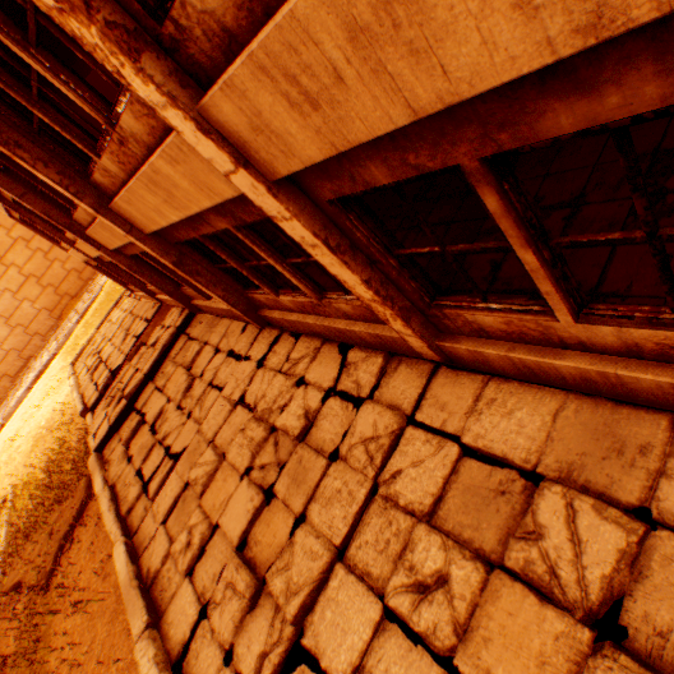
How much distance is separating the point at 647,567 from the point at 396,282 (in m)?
2.96

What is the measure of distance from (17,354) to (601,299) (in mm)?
42532

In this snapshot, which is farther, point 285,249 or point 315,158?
point 285,249

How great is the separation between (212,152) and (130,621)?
6645 mm

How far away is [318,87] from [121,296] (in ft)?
87.0

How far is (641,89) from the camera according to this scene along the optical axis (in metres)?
1.48

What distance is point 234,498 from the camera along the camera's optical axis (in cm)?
618

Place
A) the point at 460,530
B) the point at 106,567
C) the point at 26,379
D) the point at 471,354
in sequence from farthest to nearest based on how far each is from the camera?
the point at 26,379
the point at 106,567
the point at 471,354
the point at 460,530

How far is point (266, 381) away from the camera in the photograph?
7.54 metres

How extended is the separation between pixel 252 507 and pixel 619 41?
5931 millimetres

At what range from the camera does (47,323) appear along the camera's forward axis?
36.0 metres

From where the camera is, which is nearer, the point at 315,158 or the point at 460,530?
the point at 315,158

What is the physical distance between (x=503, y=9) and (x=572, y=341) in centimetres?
255

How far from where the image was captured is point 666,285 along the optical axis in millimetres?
2295

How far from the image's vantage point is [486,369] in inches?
175

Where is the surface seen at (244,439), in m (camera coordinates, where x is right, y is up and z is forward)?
(-1.52, -1.73, 6.80)

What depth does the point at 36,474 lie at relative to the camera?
1904cm

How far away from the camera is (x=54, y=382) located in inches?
963

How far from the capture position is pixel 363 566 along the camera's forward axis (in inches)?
160

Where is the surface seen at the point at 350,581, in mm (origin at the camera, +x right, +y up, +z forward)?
(143, -2503, 4019)

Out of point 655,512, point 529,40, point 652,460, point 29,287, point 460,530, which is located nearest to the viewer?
point 529,40

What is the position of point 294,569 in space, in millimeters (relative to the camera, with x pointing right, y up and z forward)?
(-477, -2657, 4522)

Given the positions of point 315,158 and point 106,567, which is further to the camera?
point 106,567
